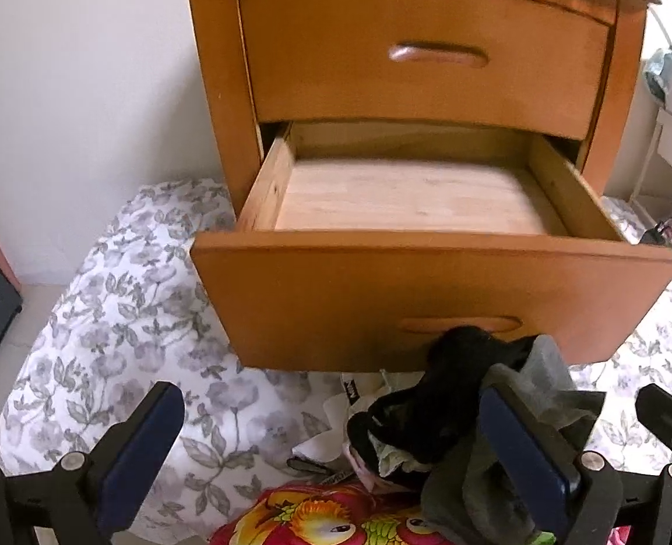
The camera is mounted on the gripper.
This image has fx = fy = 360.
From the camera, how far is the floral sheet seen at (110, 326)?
About 51 centimeters.

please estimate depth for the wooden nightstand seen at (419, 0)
About 25 centimeters.

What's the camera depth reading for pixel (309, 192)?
About 43 centimeters.

